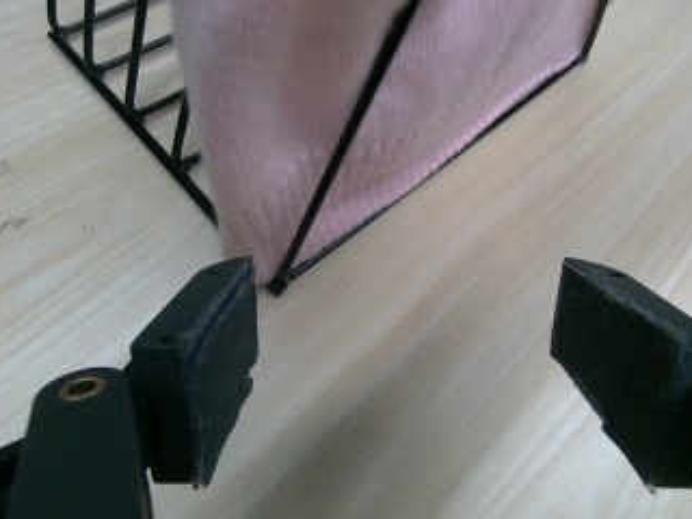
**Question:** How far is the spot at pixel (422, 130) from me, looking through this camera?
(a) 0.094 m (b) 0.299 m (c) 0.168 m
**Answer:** c

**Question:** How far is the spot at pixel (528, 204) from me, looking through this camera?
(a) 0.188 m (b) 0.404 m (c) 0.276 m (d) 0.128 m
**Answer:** a

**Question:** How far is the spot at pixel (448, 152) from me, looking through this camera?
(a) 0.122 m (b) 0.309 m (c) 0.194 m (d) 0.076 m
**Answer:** c

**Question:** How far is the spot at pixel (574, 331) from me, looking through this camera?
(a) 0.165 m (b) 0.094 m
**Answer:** b

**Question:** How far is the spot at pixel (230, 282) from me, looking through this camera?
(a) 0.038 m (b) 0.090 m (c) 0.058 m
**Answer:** b

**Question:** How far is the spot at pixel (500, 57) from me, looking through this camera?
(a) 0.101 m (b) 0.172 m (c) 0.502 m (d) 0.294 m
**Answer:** b

